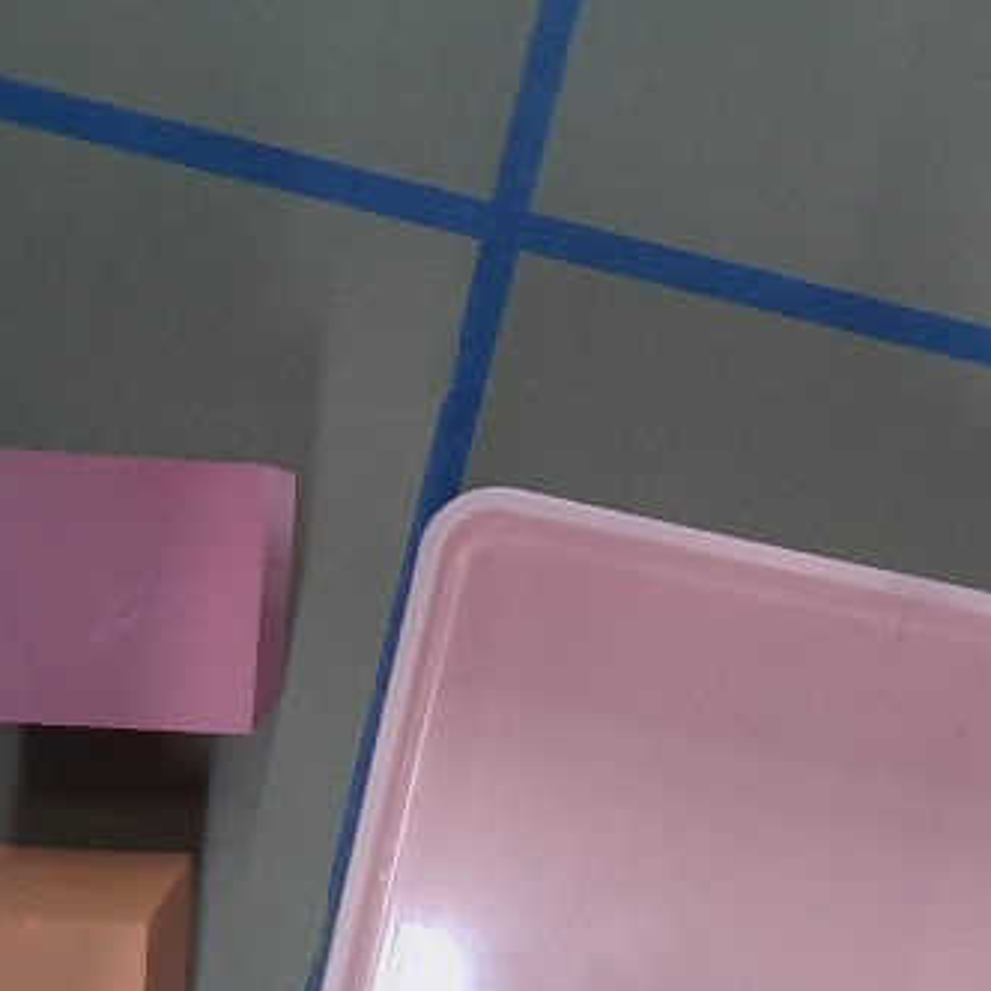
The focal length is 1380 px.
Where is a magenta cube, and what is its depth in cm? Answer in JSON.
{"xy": [138, 574], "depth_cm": 29.8}
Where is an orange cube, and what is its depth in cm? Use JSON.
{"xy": [31, 968], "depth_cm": 30.4}
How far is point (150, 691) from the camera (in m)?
0.301
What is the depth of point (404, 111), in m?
0.350
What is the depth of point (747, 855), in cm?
37.0
